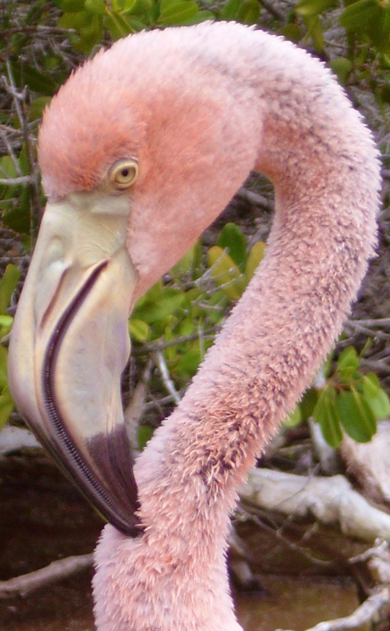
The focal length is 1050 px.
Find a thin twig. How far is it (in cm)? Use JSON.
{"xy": [166, 376], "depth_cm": 47.4}
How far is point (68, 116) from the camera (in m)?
0.309
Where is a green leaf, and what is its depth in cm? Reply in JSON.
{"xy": [329, 417], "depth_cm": 48.9}
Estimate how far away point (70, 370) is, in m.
0.302
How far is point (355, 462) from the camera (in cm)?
61.8
